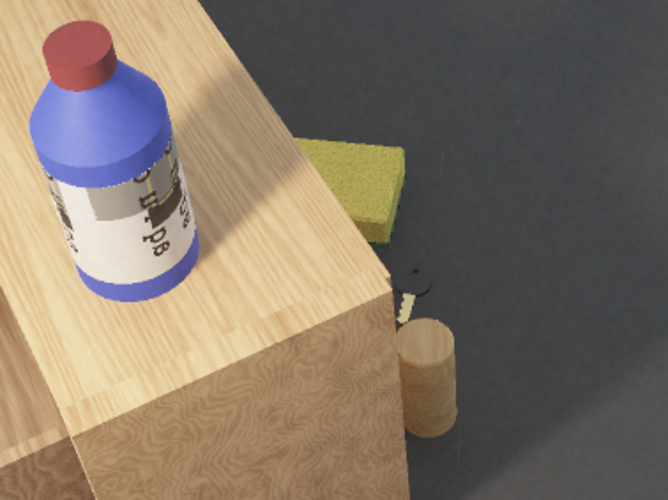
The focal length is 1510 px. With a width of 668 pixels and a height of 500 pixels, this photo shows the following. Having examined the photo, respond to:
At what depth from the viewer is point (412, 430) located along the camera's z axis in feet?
3.13

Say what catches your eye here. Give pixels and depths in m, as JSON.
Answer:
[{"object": "bottle", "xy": [112, 168], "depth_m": 0.656}]

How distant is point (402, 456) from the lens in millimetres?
837

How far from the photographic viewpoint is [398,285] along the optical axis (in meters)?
1.03

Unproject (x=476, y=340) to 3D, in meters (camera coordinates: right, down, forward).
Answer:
(0.093, 0.059, 1.001)

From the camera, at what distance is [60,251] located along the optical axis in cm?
75.3

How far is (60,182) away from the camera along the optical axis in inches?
26.34

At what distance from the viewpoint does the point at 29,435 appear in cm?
82.0

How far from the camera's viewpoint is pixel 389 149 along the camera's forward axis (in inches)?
42.14

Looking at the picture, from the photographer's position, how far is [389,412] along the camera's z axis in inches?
31.42
